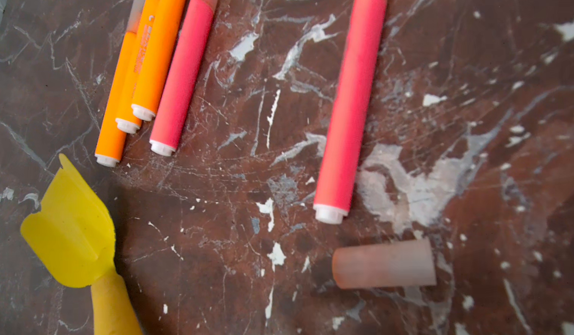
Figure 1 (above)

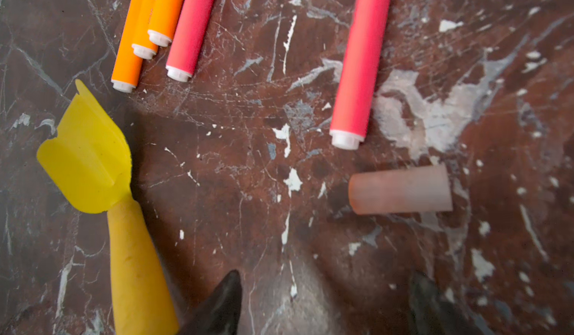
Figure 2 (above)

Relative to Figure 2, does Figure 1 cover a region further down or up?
up
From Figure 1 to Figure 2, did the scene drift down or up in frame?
up
